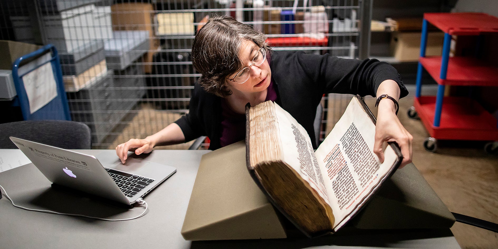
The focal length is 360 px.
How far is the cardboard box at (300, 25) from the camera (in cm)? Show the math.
Edges: (299, 11), (299, 33)
Physical span ≈ 14.3 cm
Span in pixels = 33 − 11 = 22 px
Distance = focal length × physical span ÷ span in pixels = 360 × 14.3 ÷ 22 = 234.0 cm
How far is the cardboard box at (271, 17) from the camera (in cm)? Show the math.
Edges: (274, 7), (274, 34)
Physical span ≈ 17.3 cm
Span in pixels = 34 − 7 = 27 px
Distance = focal length × physical span ÷ span in pixels = 360 × 17.3 ÷ 27 = 230.7 cm
